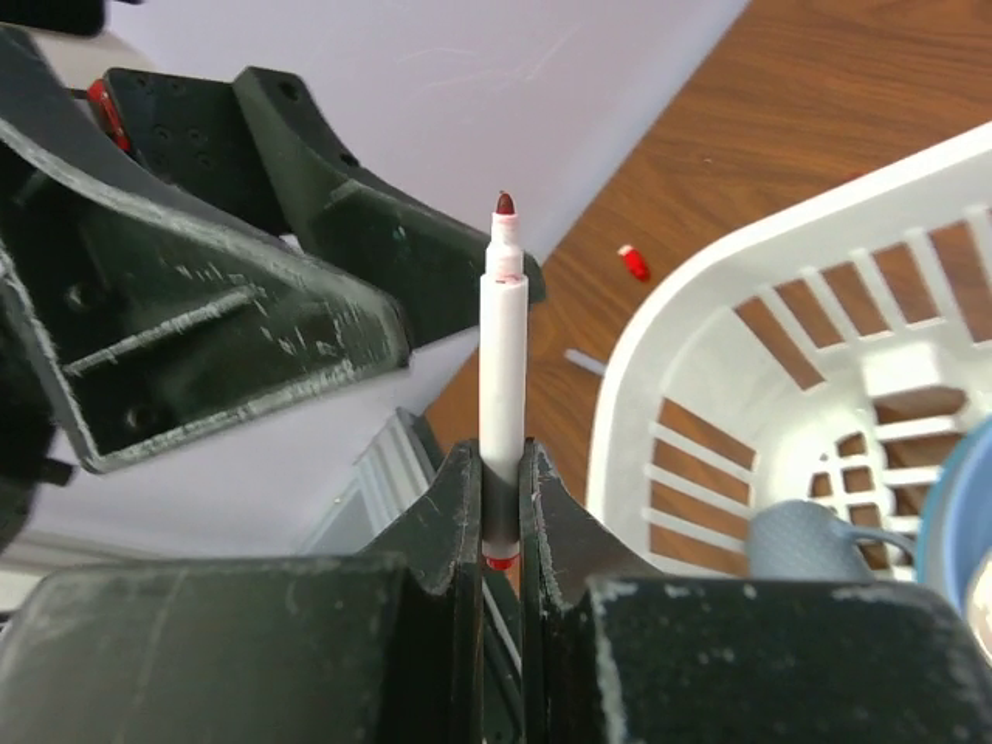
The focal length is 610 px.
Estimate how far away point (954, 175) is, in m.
0.231
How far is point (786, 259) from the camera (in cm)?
27.9
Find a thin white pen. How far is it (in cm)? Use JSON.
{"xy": [504, 309], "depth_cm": 11.1}
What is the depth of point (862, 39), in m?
0.473
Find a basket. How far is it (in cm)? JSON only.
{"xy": [808, 360], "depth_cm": 34.1}
